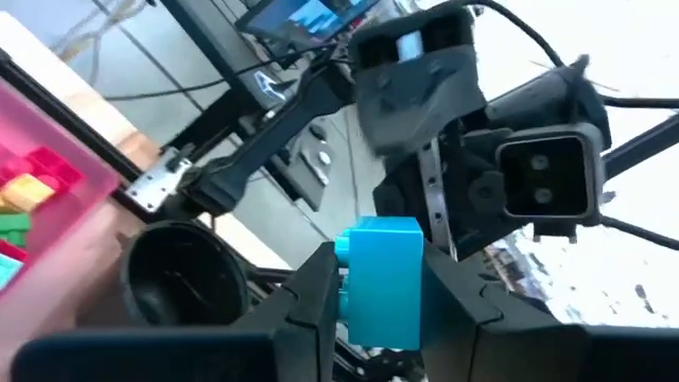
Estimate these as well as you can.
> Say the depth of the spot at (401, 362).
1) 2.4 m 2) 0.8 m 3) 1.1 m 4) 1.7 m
2) 0.8 m
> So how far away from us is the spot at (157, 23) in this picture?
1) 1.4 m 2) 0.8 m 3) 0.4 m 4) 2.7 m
4) 2.7 m
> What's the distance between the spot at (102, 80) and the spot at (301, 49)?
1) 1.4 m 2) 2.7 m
1) 1.4 m
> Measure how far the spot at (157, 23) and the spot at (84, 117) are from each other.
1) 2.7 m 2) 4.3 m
1) 2.7 m
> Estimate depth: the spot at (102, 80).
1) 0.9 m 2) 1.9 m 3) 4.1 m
2) 1.9 m
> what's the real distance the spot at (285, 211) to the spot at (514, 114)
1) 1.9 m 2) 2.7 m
2) 2.7 m
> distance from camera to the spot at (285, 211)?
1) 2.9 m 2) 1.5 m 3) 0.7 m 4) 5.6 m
1) 2.9 m
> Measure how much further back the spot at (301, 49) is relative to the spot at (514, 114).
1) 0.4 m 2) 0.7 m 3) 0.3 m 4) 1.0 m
4) 1.0 m
